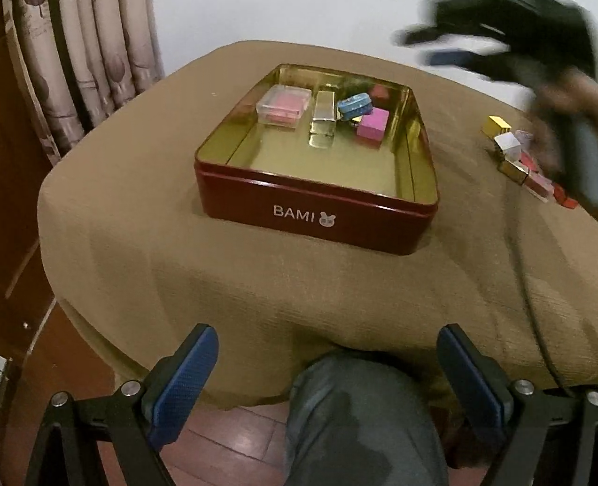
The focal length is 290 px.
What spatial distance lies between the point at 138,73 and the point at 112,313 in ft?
2.435

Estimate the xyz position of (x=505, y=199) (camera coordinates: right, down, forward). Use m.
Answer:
(0.230, -0.051, 0.265)

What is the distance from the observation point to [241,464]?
1.592 ft

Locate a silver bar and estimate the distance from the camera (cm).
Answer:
(323, 113), 28.9 cm

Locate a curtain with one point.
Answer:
(81, 44)

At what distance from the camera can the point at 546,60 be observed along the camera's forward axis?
4.34 inches

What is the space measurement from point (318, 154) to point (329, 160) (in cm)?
1.3

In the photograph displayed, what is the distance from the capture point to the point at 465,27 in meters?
0.145

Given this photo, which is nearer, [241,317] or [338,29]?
[241,317]

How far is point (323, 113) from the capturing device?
289 millimetres

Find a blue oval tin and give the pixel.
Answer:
(354, 105)

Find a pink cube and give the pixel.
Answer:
[373, 125]

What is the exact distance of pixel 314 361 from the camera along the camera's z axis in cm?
21.8

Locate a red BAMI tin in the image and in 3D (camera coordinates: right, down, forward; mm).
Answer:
(315,209), at (11, -22, 196)

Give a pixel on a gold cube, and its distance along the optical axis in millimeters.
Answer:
(496, 126), 322 millimeters

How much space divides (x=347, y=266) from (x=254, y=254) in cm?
6.7

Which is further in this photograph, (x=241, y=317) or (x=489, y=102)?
(x=489, y=102)

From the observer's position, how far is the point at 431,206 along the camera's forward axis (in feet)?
0.582

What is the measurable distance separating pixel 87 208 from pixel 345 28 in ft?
1.992

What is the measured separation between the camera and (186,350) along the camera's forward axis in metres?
0.087

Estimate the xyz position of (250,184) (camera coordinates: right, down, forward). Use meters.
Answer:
(-0.033, -0.038, 0.190)

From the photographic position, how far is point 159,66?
0.715 meters

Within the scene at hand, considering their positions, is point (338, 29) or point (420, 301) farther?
point (338, 29)
